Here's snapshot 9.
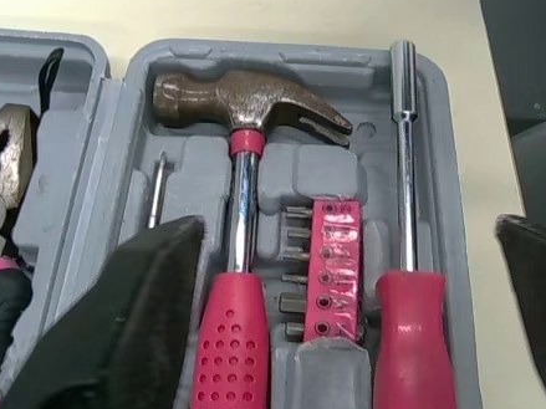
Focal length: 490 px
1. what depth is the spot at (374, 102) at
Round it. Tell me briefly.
About 19 centimeters from the camera.
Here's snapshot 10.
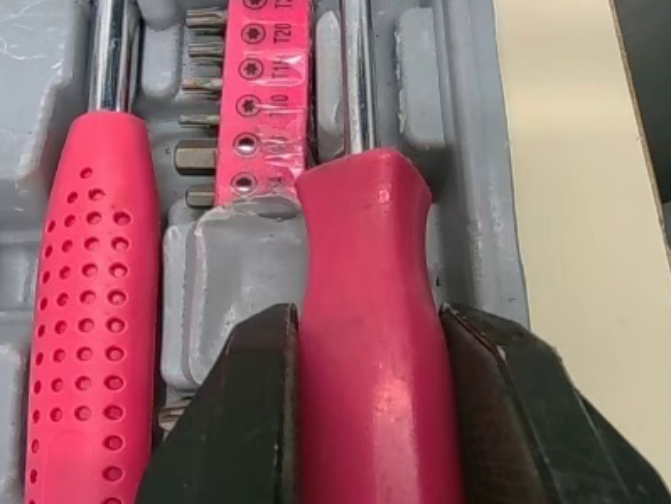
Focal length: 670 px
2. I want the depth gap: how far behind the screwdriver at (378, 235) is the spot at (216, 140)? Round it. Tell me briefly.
Roughly 3 centimeters farther from the camera.
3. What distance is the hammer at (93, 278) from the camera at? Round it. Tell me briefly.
11 centimeters from the camera.
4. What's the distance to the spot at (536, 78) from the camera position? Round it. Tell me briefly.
Looks like 14 centimeters.
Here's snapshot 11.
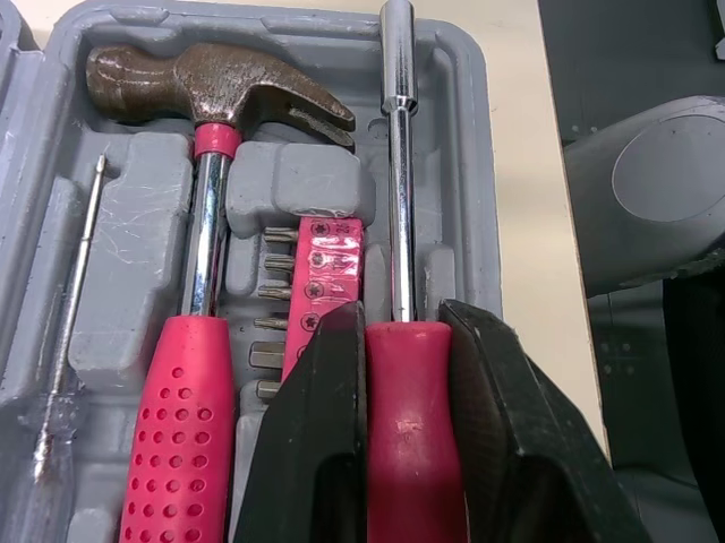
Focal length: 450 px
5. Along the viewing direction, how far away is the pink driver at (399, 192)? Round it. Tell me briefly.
Estimated at 11 centimeters.
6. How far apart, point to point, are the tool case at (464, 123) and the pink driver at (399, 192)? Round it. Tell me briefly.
Approximately 3 centimeters.
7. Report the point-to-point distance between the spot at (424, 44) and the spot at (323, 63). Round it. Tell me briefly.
Somewhere around 3 centimeters.
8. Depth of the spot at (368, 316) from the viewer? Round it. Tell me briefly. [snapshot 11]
11 centimeters or so.
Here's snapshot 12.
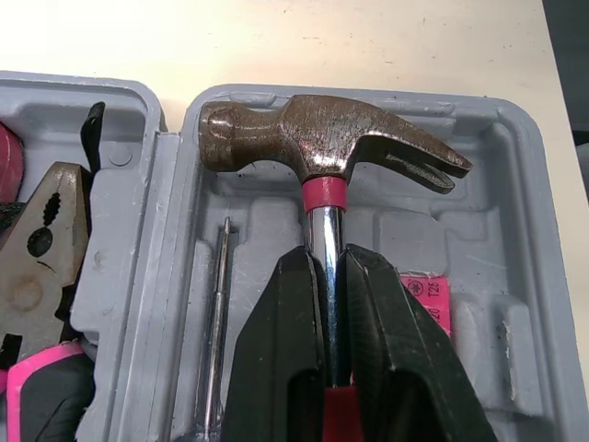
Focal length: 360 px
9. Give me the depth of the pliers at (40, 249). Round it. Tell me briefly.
Close to 11 centimeters.
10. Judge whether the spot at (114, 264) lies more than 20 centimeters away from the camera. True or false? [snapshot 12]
False
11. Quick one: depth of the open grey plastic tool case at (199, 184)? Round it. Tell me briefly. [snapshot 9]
About 17 centimeters.
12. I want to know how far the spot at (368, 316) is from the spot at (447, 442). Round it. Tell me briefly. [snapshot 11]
Roughly 4 centimeters.
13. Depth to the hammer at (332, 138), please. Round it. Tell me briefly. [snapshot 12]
Depth: 10 centimeters.
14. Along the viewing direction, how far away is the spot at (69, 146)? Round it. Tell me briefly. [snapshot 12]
About 14 centimeters from the camera.
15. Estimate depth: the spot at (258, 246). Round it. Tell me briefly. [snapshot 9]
17 centimeters from the camera.
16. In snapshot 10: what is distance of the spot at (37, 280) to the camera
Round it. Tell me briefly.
The spot at (37, 280) sits about 11 centimeters away.
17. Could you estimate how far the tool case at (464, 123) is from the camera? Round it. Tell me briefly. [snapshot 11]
That's 12 centimeters.
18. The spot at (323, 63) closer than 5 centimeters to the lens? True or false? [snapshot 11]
False
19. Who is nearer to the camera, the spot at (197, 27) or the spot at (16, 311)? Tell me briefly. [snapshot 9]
the spot at (16, 311)
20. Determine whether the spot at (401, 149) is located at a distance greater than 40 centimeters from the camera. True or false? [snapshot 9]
False
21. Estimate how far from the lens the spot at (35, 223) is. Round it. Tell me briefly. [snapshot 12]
Approximately 11 centimeters.
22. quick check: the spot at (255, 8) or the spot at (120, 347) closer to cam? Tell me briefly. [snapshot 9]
The nearer one is the spot at (120, 347).
